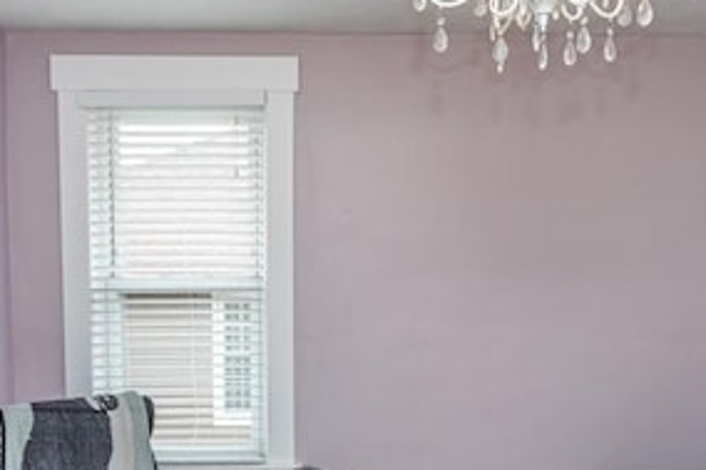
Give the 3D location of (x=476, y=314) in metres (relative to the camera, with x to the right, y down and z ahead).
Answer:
(0.54, 0.36, 3.34)

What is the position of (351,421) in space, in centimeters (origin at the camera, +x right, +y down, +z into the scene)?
(0, 83, 330)

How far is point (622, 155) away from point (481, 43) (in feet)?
2.55

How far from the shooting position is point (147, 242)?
335cm

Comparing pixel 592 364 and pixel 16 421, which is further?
pixel 592 364

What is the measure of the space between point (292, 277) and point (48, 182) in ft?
3.59

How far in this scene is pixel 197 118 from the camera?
337 cm

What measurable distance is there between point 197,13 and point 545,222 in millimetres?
1652

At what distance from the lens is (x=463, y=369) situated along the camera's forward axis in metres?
3.33

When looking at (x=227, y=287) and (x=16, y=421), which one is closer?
(x=16, y=421)

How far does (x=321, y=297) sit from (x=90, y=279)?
99 cm

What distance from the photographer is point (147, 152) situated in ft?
11.0

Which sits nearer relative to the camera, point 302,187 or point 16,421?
point 16,421

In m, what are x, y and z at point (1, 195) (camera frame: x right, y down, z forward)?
(-1.45, -0.15, 3.27)

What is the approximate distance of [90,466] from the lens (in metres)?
2.77

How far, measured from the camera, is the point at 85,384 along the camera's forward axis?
3294 mm

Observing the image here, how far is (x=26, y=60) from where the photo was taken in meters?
3.35

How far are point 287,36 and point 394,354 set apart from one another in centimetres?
142

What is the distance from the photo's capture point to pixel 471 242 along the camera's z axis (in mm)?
3355

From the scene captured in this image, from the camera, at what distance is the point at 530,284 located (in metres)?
3.35

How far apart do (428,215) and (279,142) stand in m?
0.70
